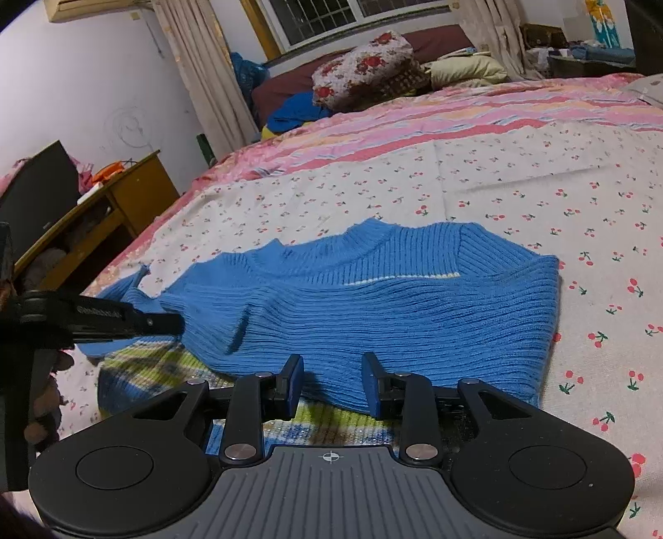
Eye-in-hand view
(1) The wooden desk at column 132, row 194 — depth? Answer in inches. Return JSON.
Solution: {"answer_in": 46.3}
(2) The point at column 437, row 37 — depth? Answer in inches. Return JSON.
Solution: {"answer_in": 52.4}
(3) The sweater at column 394, row 307 — depth? Answer in inches. Return JSON.
Solution: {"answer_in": 7.2}
(4) The point at column 265, row 27 — depth? Answer in inches. Return JSON.
Solution: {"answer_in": 67.5}
(5) The point at column 135, row 75 — depth? Answer in inches. Return JSON.
Solution: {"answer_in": 59.1}
(6) The point at column 249, row 222 — depth? Answer in inches. Return JSON.
Solution: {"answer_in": 17.3}
